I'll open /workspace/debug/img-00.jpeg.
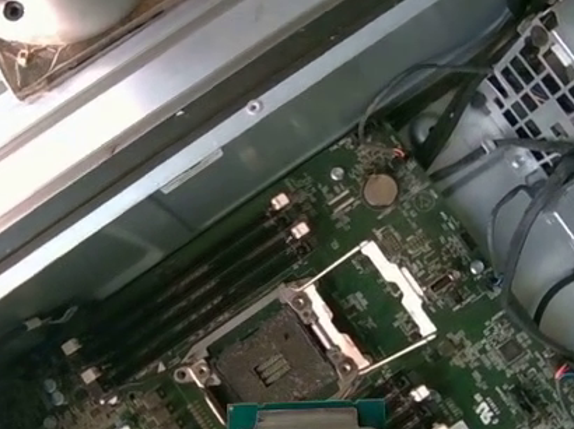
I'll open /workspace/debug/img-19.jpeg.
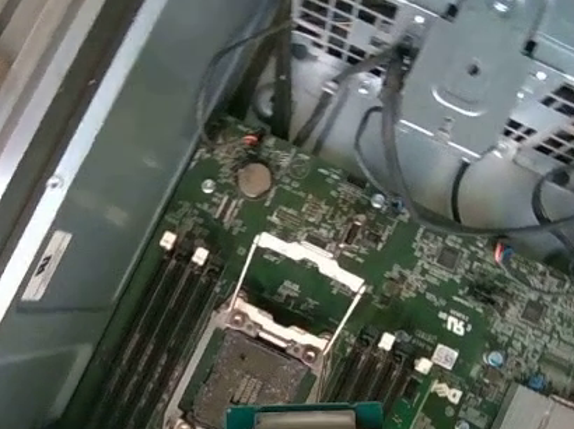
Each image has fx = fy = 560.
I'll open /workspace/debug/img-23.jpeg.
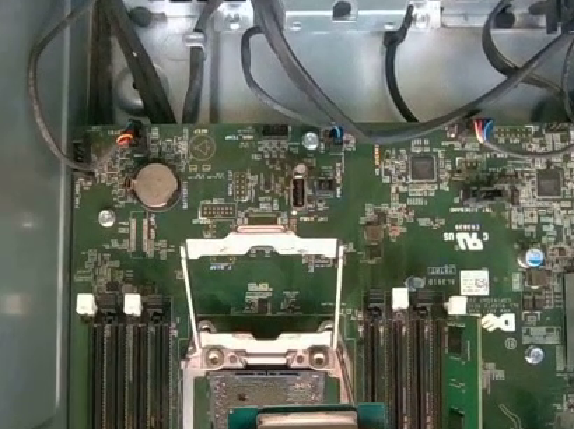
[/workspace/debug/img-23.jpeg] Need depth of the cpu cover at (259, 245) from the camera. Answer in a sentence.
I'd estimate 9.9 in.

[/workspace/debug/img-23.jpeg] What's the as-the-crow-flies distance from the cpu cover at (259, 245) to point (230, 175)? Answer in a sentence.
They're about 1.4 in apart.

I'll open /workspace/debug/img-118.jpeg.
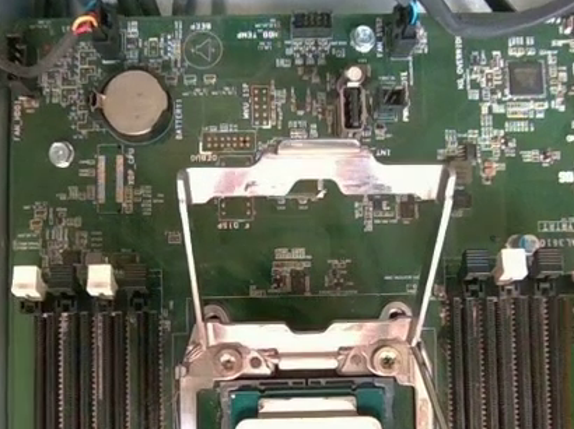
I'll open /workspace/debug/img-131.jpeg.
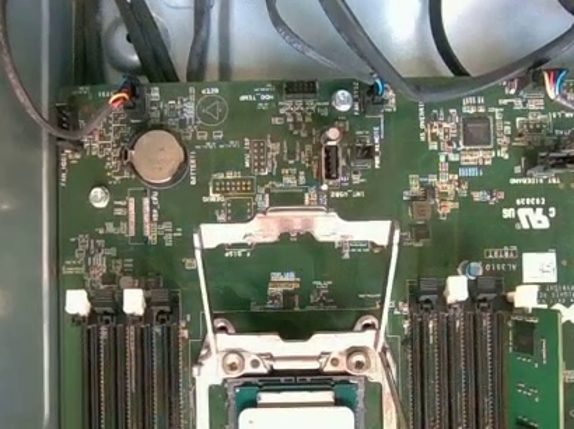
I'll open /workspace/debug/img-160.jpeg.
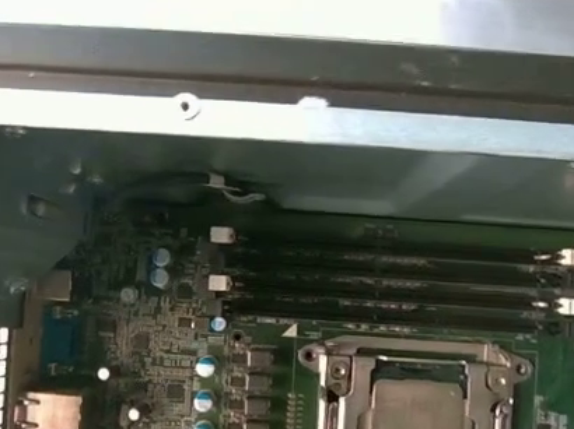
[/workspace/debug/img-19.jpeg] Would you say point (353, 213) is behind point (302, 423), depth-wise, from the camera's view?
Yes.

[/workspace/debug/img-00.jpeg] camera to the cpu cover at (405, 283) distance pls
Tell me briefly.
12.6 in, roughly.

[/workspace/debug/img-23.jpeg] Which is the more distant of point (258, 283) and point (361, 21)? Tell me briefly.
Farther: point (258, 283)

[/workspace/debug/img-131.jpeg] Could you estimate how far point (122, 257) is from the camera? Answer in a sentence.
Point (122, 257) sits about 8.3 in away.

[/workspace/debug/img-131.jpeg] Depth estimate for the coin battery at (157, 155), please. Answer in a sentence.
The coin battery at (157, 155) sits about 8.3 in away.

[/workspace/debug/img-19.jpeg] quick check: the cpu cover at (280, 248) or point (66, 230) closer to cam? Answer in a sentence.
The nearer one is point (66, 230).

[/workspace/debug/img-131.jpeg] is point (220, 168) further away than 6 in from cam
Yes.

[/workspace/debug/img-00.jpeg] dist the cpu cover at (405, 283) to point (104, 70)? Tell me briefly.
Straight line: 9.5 in.

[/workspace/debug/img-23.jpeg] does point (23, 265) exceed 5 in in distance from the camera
Yes.

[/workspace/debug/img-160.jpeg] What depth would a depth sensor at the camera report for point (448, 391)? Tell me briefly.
9.1 in from the camera.

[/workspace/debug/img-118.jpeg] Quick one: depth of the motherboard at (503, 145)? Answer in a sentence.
Its depth is about 7.0 in.

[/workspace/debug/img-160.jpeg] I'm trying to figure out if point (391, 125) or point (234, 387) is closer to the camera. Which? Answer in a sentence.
Point (391, 125) is nearer.

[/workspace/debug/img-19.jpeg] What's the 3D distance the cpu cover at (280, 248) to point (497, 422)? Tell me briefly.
About 6.2 in, straight-line.

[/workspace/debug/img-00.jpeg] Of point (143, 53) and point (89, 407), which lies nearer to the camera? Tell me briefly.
point (89, 407)

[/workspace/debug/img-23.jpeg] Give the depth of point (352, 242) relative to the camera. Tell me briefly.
Approximately 10.0 in.

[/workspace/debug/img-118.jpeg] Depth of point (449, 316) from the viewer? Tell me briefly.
Around 6.6 in.

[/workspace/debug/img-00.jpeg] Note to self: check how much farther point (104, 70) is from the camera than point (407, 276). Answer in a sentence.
That's about 2.2 in.

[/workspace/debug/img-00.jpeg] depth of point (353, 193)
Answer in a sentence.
I'd say 13.4 in.

